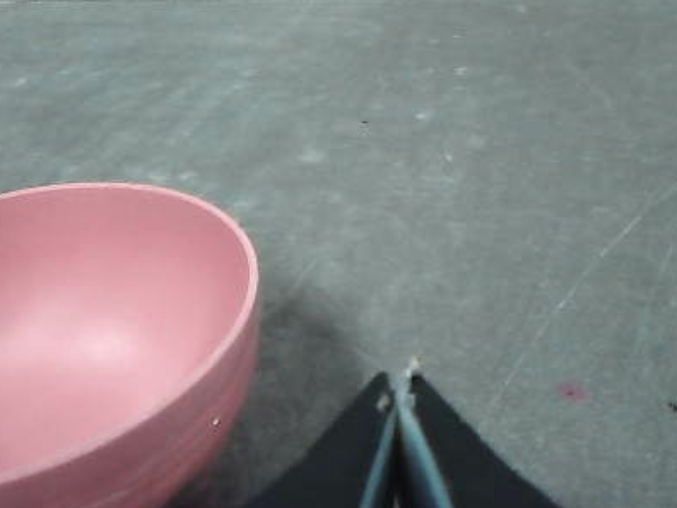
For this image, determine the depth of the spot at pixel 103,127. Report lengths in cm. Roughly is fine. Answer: 54
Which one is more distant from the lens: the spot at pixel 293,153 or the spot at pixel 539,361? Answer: spot at pixel 293,153
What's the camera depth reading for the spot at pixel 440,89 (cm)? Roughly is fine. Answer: 55
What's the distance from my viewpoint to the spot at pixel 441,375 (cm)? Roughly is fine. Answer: 31
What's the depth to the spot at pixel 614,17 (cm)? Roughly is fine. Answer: 65
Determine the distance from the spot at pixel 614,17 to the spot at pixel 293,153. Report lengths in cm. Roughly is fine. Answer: 34
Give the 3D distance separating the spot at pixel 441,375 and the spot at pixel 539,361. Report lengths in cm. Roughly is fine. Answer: 4
